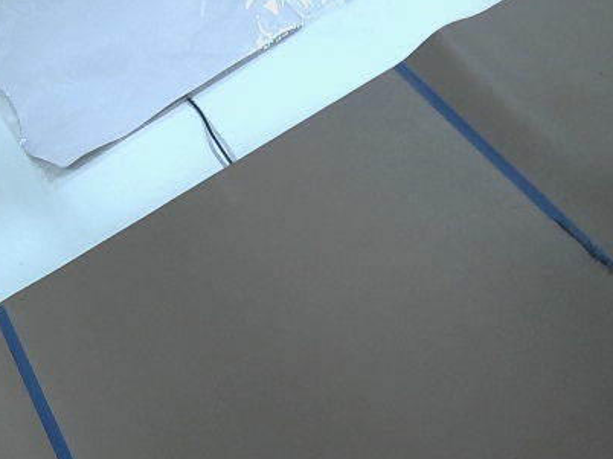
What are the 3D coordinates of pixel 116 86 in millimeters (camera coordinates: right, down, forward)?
(-218, -164, 813)

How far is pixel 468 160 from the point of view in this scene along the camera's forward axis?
1.936 feet

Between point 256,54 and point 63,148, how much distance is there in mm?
243

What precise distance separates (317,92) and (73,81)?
0.29 meters

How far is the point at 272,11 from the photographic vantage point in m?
0.85

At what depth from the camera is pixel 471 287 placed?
53.1 cm

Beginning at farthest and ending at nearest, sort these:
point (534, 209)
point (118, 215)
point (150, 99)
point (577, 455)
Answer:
1. point (150, 99)
2. point (118, 215)
3. point (534, 209)
4. point (577, 455)

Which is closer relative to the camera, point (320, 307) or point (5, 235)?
point (320, 307)

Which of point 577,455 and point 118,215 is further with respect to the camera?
point 118,215

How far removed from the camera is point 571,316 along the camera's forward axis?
0.51 m

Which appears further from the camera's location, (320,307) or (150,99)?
(150,99)

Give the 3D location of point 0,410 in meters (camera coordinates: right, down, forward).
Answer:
(-0.233, 0.138, 0.517)

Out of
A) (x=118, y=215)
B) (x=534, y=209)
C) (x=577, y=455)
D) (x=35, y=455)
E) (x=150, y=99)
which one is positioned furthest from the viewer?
(x=150, y=99)

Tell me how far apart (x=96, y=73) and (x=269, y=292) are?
16.57 inches

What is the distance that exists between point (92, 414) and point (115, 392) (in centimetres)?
2.3

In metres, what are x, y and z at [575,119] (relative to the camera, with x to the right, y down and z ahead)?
(0.216, -0.088, 0.600)

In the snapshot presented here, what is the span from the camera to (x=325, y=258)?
0.56 m

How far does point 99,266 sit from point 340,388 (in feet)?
0.74

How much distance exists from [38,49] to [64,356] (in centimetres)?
47.1

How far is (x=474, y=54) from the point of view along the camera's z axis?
64.8 centimetres

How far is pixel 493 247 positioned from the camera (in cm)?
54.7

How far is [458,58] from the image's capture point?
646 mm

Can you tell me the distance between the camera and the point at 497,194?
1.872 ft
